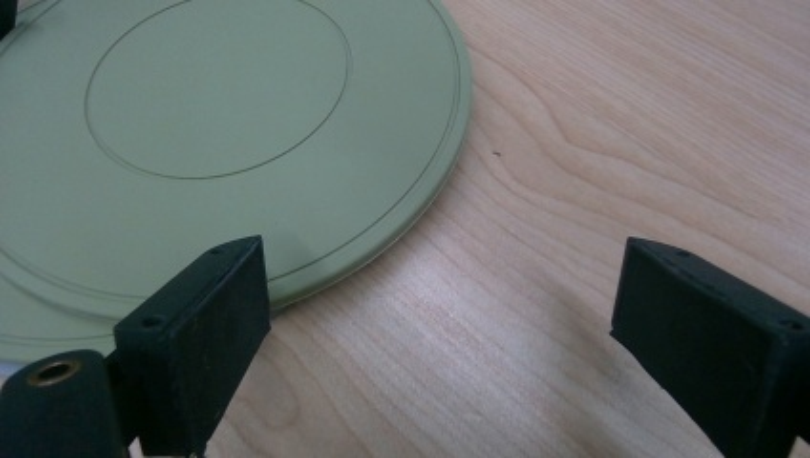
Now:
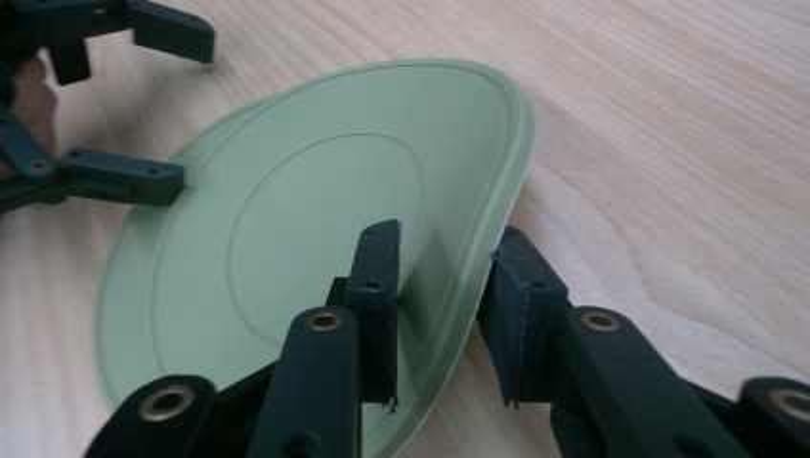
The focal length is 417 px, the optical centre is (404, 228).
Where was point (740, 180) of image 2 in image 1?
[619, 56]
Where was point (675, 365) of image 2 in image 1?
[593, 188]
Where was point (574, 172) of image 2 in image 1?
[490, 49]
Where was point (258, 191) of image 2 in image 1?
[146, 52]
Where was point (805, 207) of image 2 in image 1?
[664, 73]
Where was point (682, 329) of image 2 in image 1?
[595, 161]
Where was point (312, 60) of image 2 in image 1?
out of view
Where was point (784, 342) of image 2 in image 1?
[666, 164]
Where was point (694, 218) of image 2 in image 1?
[591, 82]
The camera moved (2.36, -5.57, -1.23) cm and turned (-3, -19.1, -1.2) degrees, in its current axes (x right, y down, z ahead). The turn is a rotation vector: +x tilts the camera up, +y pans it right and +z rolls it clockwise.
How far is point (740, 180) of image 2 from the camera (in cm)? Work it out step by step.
In image 1: (619, 56)
Lens distortion: small
Without the rotation = (619, 56) rotated by (3, 19.1, 1.2) degrees = (858, -18)
Disparity in y = -18 - 180 = -198 px
Pixels from centre = -18 - 228 = -246 px
Depth = (focal length * move down - pixels from centre * move ahead) / disparity = (417 * (-5.57) - (-246) * (-1.23)) / (-198) = (-2322.69 - 302.58) / (-198) = -2625.27 / (-198) = 13.3 cm
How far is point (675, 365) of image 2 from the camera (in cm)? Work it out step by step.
In image 1: (593, 188)
Lens distortion: small
Without the rotation = (593, 188) rotated by (3, 19.1, 1.2) degrees = (803, 159)
Disparity in y = 159 - 365 = -206 px
Pixels from centre = 159 - 228 = -69 px
Depth = (focal length * move down - pixels from centre * move ahead) / disparity = (417 * (-5.57) - (-69) * (-1.23)) / (-206) = (-2322.69 - 84.87) / (-206) = -2407.56 / (-206) = 11.7 cm
